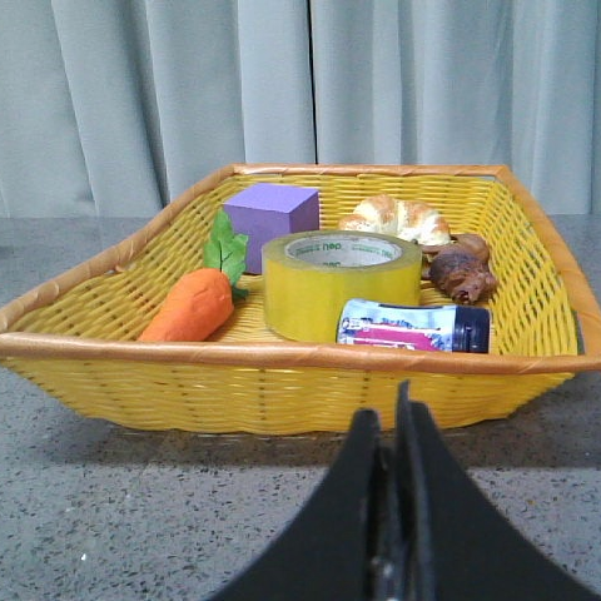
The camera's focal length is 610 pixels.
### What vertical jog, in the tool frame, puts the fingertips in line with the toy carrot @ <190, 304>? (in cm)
7.6 cm down

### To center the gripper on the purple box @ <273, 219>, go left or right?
Left

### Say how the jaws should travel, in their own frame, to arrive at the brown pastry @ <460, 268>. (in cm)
5.3 cm to the right, 7.7 cm down, 33.3 cm forward

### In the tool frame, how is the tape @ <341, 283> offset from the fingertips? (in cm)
2.9 cm to the left, 6.0 cm down, 25.7 cm forward

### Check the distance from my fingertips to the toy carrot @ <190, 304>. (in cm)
29.7 cm

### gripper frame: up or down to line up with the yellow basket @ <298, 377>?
Down

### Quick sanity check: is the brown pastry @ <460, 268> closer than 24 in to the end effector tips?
Yes

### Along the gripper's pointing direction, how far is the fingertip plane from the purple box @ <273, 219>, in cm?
37.7 cm

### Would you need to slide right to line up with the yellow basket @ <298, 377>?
No

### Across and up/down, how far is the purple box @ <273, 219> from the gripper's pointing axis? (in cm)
9.1 cm to the left, 5.1 cm down

